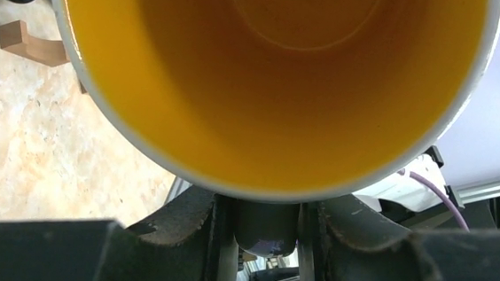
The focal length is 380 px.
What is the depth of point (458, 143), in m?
0.874
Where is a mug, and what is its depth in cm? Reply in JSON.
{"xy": [281, 17], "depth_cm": 14.2}
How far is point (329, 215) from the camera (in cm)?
8.1
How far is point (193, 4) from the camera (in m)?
0.122
